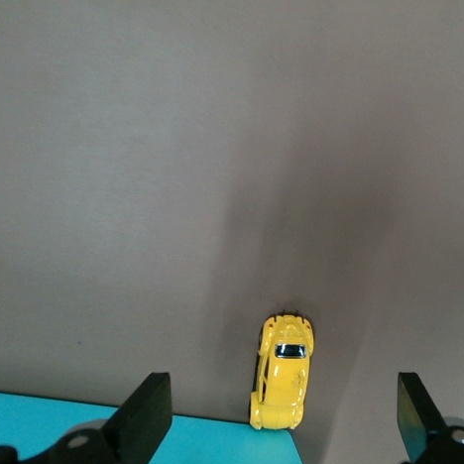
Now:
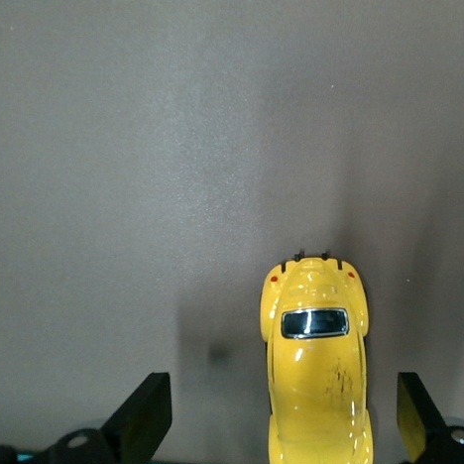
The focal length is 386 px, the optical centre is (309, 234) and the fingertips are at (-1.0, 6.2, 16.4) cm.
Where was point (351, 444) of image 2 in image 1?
[295, 409]
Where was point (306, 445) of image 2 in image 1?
[273, 408]
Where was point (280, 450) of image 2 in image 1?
[257, 408]
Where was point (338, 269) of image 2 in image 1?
[302, 323]
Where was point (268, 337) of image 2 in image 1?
[264, 354]
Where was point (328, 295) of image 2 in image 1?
[297, 338]
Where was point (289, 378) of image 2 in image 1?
[276, 375]
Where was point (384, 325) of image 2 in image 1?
[318, 352]
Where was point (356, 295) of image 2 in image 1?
[310, 338]
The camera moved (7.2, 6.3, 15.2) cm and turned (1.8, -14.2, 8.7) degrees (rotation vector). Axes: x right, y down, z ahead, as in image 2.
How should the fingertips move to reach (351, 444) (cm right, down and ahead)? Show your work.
Same point in image 1: (295, 409)
Lens distortion: small
Corrected for the turn = (295, 409) rotated by (-1.8, 14.2, -8.7) degrees = (421, 422)
Shift in x = 421 - 351 = 70 px
Pixels from centre = 421 - 309 = 112 px
Depth = (focal length * move right - pixels from centre * move ahead) / shift = (386 * 7.2 - 112 * 15.2) / 70 = (2779.2 - 1702.4) / 70 = 1076.8 / 70 = 15.4 cm
Right of the camera = (x - centre x) * depth / focal length = (351 - 309) * 15.4 / 386 = 1.7 cm
Down from the camera = (y - centre y) * depth / focal length = (444 - 234) * 15.4 / 386 = 8.4 cm
Offset = (right, down, depth) - fingertips = (1.7, 8.4, 15.4) - (-1.0, 6.2, 16.4) = (2.7, 2.2, -1.0) cm
Between the fingers? no
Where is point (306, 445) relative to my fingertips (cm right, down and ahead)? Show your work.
Same point in image 1: (273, 408)
Lens distortion: small
Corrected for the turn = (273, 408) rotated by (-1.8, 14.2, -8.7) degrees = (398, 422)
Shift in x = 398 - 306 = 92 px
Pixels from centre = 398 - 309 = 89 px
Depth = (focal length * move right - pixels from centre * move ahead) / shift = (386 * 7.2 - 89 * 15.2) / 92 = (2779.2 - 1352.8) / 92 = 1426.4 / 92 = 15.5 cm
Right of the camera = (x - centre x) * depth / focal length = (306 - 309) * 15.5 / 386 = -0.1 cm
Down from the camera = (y - centre y) * depth / focal length = (445 - 234) * 15.5 / 386 = 8.5 cm
Offset = (right, down, depth) - fingertips = (-0.1, 8.5, 15.5) - (-1.0, 6.2, 16.4) = (0.9, 2.3, -0.9) cm
Between the fingers? no
